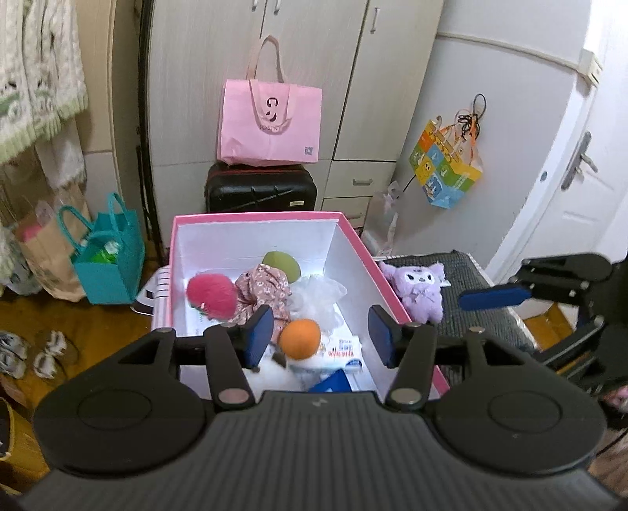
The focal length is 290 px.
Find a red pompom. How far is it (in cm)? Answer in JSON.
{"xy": [211, 294], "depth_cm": 31.2}
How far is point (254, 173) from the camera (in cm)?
90.1
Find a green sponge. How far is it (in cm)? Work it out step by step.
Position in the image: (282, 264)
Edge pixels: (267, 253), (300, 276)
Size in the image = √((300 − 267)² + (276 − 253)²) = 40 px
Real size ≈ 5.1 cm
Depth = focal length × real size ÷ size in the image = 290 × 5.1 ÷ 40 = 37.0 cm
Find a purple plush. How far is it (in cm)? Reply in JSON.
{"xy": [420, 289], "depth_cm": 40.0}
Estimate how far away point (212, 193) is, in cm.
82.6
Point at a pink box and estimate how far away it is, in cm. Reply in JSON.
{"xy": [251, 217], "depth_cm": 32.7}
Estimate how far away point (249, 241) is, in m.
0.34
